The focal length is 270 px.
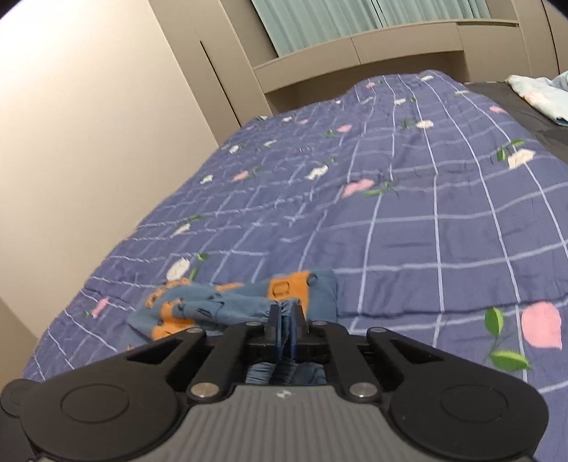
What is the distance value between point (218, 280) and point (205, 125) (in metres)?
1.92

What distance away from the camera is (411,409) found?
0.145 ft

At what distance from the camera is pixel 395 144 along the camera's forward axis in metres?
0.43

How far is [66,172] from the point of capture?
103.7cm

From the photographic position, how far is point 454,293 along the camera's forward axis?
17.5 cm

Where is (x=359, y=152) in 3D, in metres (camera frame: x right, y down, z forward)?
(0.131, -0.137, 0.443)

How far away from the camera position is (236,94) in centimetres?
175.4

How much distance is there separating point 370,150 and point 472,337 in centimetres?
36.4

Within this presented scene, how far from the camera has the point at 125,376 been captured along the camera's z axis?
53 mm

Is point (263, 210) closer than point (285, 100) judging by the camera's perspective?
Yes

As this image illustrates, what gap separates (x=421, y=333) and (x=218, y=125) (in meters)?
2.10

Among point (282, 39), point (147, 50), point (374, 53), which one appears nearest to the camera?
point (374, 53)

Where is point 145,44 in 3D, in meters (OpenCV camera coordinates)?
(-0.988, -1.361, 1.412)

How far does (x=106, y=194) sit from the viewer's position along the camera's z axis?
1.25 metres

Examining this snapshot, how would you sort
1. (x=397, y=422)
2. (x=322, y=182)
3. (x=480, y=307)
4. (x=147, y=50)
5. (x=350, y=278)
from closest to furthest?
(x=397, y=422) → (x=480, y=307) → (x=350, y=278) → (x=322, y=182) → (x=147, y=50)

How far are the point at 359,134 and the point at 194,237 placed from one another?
40.1cm

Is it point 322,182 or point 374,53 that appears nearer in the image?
point 322,182

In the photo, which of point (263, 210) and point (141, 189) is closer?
point (263, 210)

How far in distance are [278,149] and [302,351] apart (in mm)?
679

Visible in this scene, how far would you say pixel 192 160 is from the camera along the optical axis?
182.0 cm

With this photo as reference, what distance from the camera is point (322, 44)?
136.5 centimetres

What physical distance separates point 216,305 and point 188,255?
240 mm

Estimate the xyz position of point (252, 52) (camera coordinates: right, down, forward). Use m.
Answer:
(-0.225, -1.272, 1.611)
